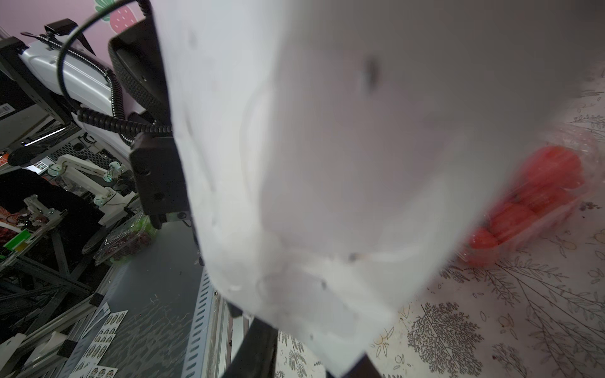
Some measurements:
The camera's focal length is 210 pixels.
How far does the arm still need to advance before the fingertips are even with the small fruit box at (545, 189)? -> About 11.8 cm.
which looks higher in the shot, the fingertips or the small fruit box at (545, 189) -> The small fruit box at (545, 189) is higher in the shot.
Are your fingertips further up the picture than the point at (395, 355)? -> Yes.
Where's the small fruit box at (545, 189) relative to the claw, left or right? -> Hmm, right.
